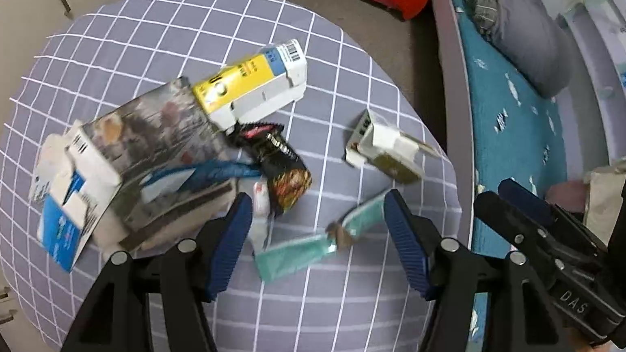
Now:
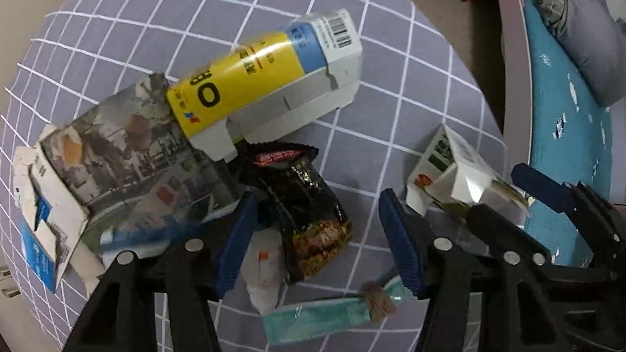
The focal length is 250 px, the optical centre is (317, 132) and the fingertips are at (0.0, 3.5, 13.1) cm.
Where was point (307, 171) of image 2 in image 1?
[278, 137]
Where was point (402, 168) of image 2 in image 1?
[341, 139]
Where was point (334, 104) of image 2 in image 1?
[291, 98]
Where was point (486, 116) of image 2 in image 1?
[402, 103]
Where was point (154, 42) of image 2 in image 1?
[163, 62]
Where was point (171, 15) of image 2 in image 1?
[174, 43]
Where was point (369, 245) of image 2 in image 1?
[326, 192]
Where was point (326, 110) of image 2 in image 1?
[286, 102]
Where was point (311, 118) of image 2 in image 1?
[277, 108]
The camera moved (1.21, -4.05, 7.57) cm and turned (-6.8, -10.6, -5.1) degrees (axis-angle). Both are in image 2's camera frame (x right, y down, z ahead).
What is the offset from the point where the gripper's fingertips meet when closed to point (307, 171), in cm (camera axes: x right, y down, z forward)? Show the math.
Same point in image 1: (278, 137)
Lens distortion: small
Corrected for the turn = (278, 137) rotated by (6.8, 10.6, 5.1) degrees = (326, 106)
Shift in y = 106 - 171 = -65 px
Pixels from centre = 106 - 132 = -26 px
Depth = (focal length * move down - pixels from centre * move ahead) / shift = (250 * (-4.05) - (-26) * 7.57) / (-65) = (-1012.5 - (-196.82)) / (-65) = -815.68 / (-65) = 12.5 cm
Right of the camera = (x - centre x) * depth / focal length = (307 - 317) * 12.5 / 250 = -0.5 cm
Down from the camera = (y - centre y) * depth / focal length = (171 - 132) * 12.5 / 250 = 1.9 cm
Offset = (right, down, depth) - fingertips = (-0.5, 1.9, 12.5) - (0.0, 3.5, 13.1) = (-0.5, -1.6, -0.6) cm
Between the fingers? maybe
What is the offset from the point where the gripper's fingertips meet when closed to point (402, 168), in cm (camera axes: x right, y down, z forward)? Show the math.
Same point in image 1: (341, 139)
Lens distortion: small
Corrected for the turn = (341, 139) rotated by (6.8, 10.6, 5.1) degrees = (390, 113)
Shift in y = 113 - 168 = -55 px
Pixels from centre = 113 - 132 = -19 px
Depth = (focal length * move down - pixels from centre * move ahead) / shift = (250 * (-4.05) - (-19) * 7.57) / (-55) = (-1012.5 - (-143.83)) / (-55) = -868.67 / (-55) = 15.8 cm
Right of the camera ≈ 5.6 cm
Down from the camera ≈ 2.4 cm
Offset = (right, down, depth) - fingertips = (5.6, 2.4, 15.8) - (0.0, 3.5, 13.1) = (5.6, -1.1, 2.7) cm
Between the fingers? no
